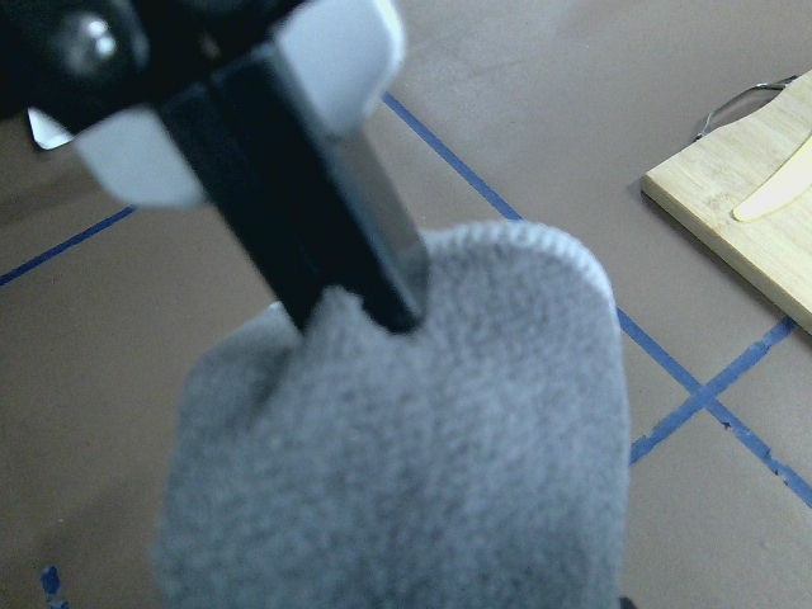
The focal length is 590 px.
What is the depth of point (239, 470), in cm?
9.0
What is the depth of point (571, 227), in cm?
44.6
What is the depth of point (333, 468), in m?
0.091
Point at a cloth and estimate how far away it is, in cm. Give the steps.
Location: (362, 466)
Edges: (180, 416), (627, 416)
Size in the image = 627 − 180 = 447 px
Actual size ≈ 7.3 cm
Distance from the camera = focal length × actual size ÷ size in the image = 590 × 7.3 ÷ 447 = 9.6 cm
